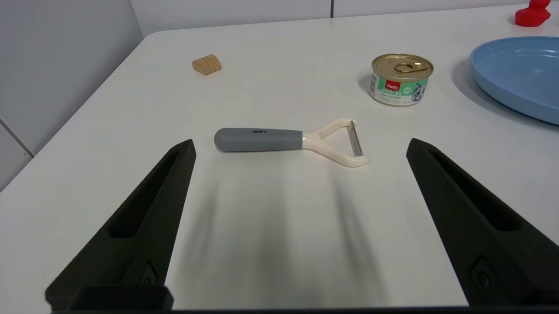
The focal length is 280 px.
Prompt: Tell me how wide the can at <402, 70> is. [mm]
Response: 57 mm

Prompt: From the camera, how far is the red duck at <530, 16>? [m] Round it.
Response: 0.46 m

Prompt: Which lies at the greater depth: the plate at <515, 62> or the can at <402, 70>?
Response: The plate

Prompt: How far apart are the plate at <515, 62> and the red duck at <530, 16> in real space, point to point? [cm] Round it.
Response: 18 cm

